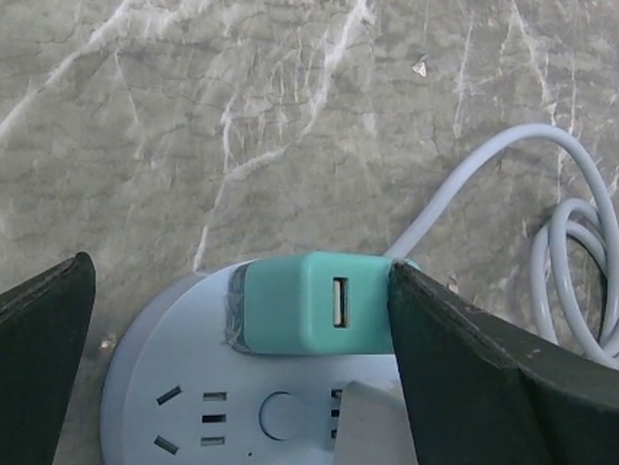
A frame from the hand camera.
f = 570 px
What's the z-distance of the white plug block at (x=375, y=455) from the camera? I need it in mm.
Approx. 154mm.
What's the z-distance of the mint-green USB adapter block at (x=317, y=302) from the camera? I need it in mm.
Approx. 136mm.
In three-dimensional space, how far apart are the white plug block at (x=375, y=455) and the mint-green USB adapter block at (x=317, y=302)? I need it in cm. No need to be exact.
Approx. 5cm.
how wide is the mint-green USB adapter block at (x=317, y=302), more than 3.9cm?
No.
